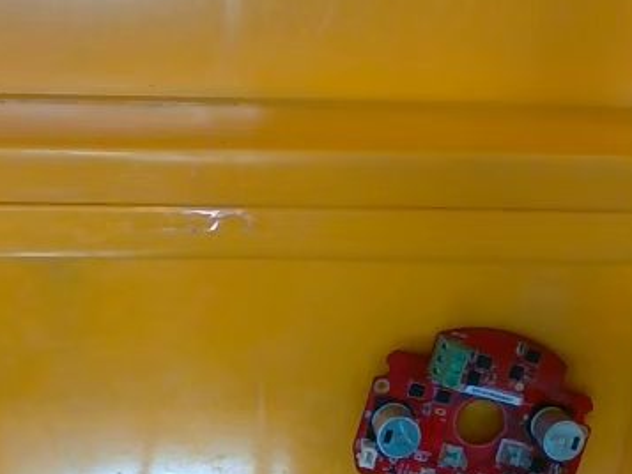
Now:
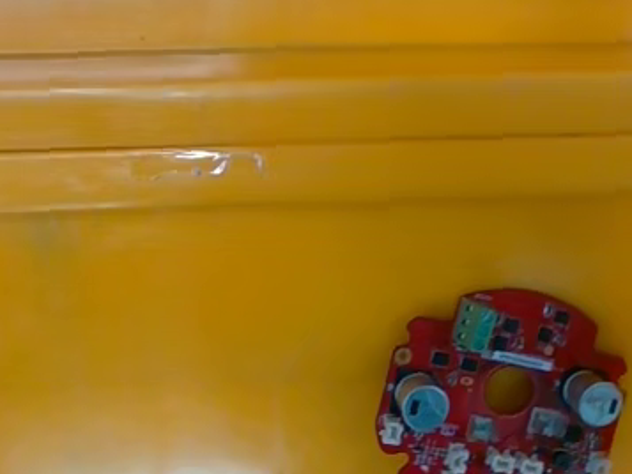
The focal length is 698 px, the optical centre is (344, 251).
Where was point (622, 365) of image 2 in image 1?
[588, 403]
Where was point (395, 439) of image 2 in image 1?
[370, 463]
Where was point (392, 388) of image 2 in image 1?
[369, 415]
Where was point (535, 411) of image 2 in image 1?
[503, 442]
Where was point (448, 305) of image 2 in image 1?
[426, 340]
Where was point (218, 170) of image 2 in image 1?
[211, 229]
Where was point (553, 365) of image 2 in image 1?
[522, 400]
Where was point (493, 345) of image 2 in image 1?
[466, 380]
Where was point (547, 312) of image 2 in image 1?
[520, 350]
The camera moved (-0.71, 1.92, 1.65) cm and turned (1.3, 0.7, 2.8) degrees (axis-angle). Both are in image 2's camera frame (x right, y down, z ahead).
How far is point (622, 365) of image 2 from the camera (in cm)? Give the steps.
Match in image 1: (588, 403)
Lens distortion: small
Corrected for the turn = (588, 403) rotated by (-1.3, -0.7, -2.8) degrees = (587, 407)
Disparity in y = 407 - 365 = 42 px
Pixels from centre = 407 - 251 = 156 px
Depth = (focal length * move down - pixels from centre * move ahead) / disparity = (698 * 1.92 - 156 * 1.65) / 42 = (1340.16 - 257.4) / 42 = 1082.76 / 42 = 25.8 cm
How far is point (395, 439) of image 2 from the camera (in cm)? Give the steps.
Match in image 1: (370, 463)
Lens distortion: small
Corrected for the turn = (370, 463) rotated by (-1.3, -0.7, -2.8) degrees = (372, 479)
Disparity in y = 479 - 439 = 40 px
Pixels from centre = 479 - 251 = 228 px
Depth = (focal length * move down - pixels from centre * move ahead) / disparity = (698 * 1.92 - 228 * 1.65) / 40 = (1340.16 - 376.2) / 40 = 963.96 / 40 = 24.1 cm
